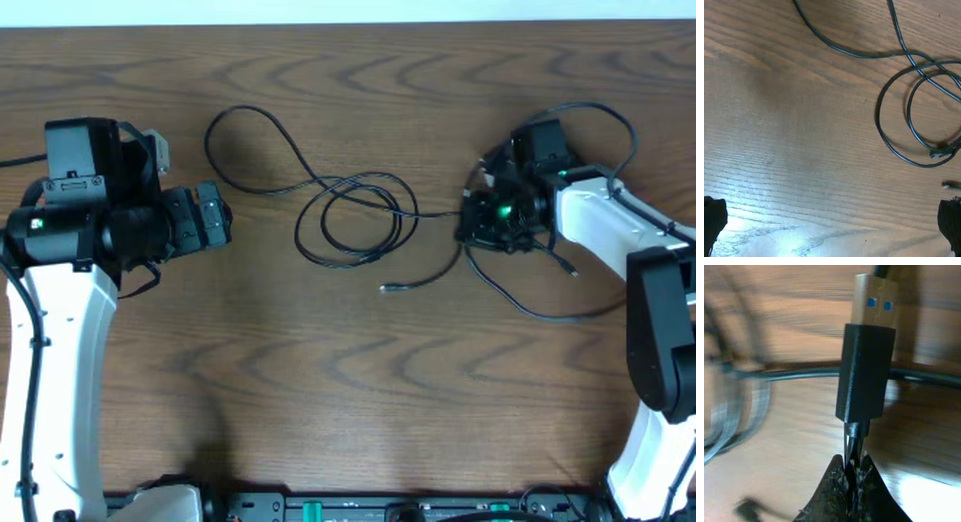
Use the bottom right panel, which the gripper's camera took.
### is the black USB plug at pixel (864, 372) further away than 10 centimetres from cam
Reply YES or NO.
NO

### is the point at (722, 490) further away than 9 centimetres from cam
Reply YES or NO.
YES

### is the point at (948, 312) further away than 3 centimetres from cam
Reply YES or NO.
YES

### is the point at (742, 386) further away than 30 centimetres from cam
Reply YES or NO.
NO

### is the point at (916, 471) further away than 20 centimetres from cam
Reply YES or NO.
NO

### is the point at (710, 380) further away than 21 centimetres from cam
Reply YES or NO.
NO

